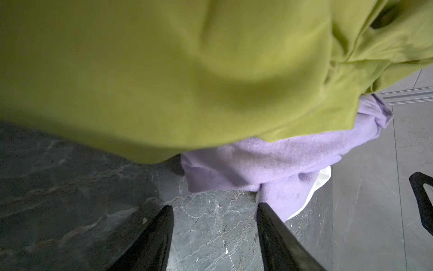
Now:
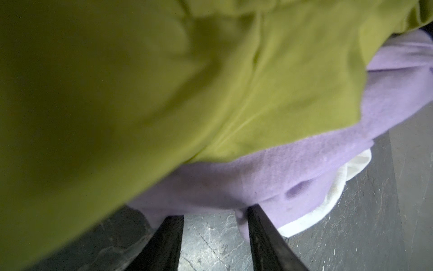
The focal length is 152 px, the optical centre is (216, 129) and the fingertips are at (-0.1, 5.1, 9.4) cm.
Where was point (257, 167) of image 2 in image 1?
[282, 152]
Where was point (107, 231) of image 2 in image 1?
[154, 183]
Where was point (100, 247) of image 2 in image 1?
[147, 195]
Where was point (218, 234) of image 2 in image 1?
[223, 212]
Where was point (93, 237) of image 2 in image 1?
[144, 185]
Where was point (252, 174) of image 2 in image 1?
[279, 156]
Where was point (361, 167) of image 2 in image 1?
[322, 182]
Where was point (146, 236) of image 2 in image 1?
[178, 197]
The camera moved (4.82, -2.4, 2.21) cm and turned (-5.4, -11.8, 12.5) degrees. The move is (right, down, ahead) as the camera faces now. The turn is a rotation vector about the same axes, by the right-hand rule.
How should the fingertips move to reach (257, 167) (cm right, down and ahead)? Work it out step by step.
Same point in image 1: (282, 152)
Lens distortion: small
Corrected for the turn = (282, 152) rotated by (5.4, 11.8, -12.5) degrees = (325, 119)
Disparity in x = 325 - 257 = 68 px
Pixels from centre = 325 - 216 = 109 px
Depth = (focal length · move right - pixels from centre · move ahead) / disparity = (152 · 4.82 - 109 · 2.21) / 68 = (732.64 - 240.89) / 68 = 491.75 / 68 = 7.2 cm
Right of the camera = (x - centre x) · depth / focal length = (257 - 216) · 7.2 / 152 = 1.9 cm
Down from the camera = (y - centre y) · depth / focal length = (167 - 129) · 7.2 / 152 = 1.8 cm
Offset = (right, down, depth) - fingertips = (1.9, 1.8, 7.2) - (-0.1, 5.1, 9.4) = (2.0, -3.3, -2.2) cm
Is that point where the fingertips would close? no
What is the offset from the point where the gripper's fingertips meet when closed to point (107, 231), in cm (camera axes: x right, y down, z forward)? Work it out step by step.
Same point in image 1: (154, 183)
Lens distortion: small
Corrected for the turn = (154, 183) rotated by (5.4, 11.8, -12.5) degrees = (200, 173)
Disparity in x = 200 - 107 = 93 px
Pixels from centre = 200 - 216 = -16 px
Depth = (focal length · move right - pixels from centre · move ahead) / disparity = (152 · 4.82 - (-16) · 2.21) / 93 = (732.64 - (-35.36)) / 93 = 768 / 93 = 8.3 cm
Right of the camera ≈ -6.0 cm
Down from the camera ≈ 5.2 cm
Offset = (right, down, depth) - fingertips = (-6.0, 5.2, 8.3) - (-0.1, 5.1, 9.4) = (-5.9, 0.1, -1.1) cm
Is that point where the fingertips would close? no
